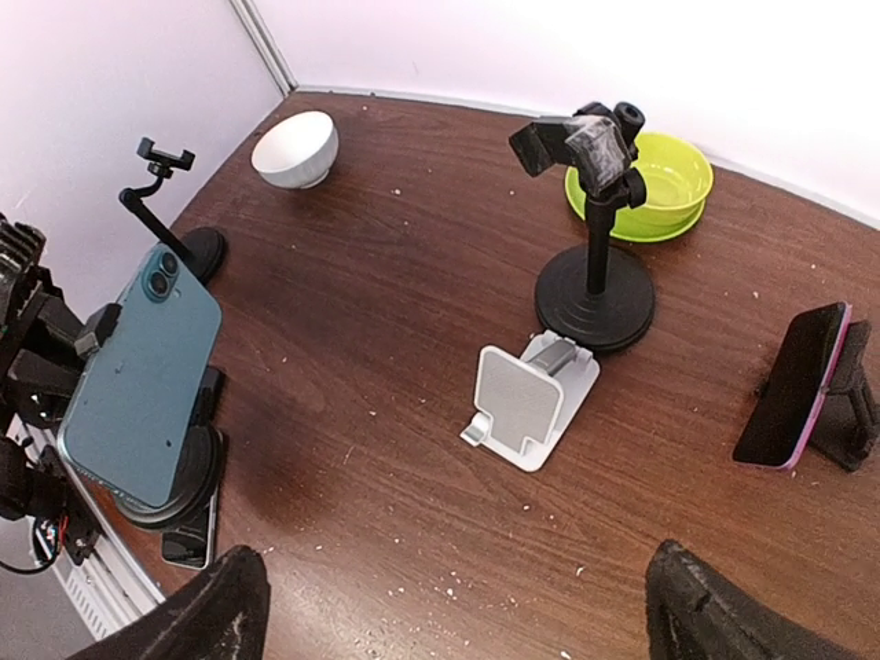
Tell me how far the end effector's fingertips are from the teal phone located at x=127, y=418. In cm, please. 19
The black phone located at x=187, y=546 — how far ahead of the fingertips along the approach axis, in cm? 20
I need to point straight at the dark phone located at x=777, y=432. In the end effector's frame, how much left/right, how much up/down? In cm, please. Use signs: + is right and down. [24, 9]
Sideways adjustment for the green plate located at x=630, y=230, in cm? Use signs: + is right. 18
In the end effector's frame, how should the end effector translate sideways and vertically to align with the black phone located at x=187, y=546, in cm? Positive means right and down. [-26, 27]
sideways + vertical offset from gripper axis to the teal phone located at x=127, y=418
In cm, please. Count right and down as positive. [-16, 3]
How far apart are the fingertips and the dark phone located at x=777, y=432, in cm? 30
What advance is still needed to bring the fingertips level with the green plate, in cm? 37
